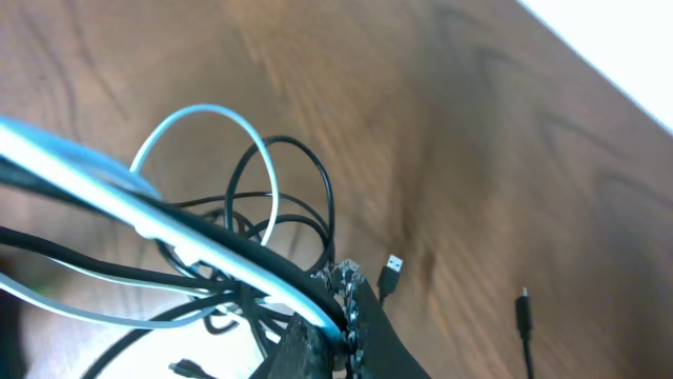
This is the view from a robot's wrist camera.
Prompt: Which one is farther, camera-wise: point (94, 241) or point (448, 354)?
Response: Point (94, 241).

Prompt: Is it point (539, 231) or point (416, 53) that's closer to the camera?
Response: Point (539, 231).

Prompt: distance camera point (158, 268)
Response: 372 mm.

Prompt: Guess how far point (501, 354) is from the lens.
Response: 324 mm.

